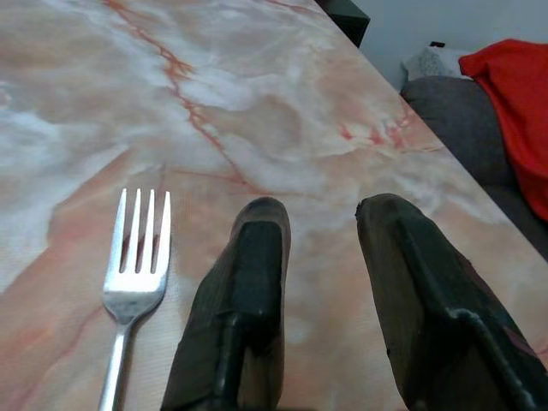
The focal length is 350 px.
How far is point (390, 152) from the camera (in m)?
0.24
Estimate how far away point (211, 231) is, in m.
0.17
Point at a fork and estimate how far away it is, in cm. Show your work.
Pixel: (133, 283)
Edge pixels: (103, 295), (157, 305)
Apparent size = √((157 − 103)² + (305 − 295)²) = 55 px
Actual size ≈ 2.2 cm
Depth = focal length × actual size / apparent size = 350 × 2.2 / 55 = 14.0 cm
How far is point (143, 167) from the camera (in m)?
0.18
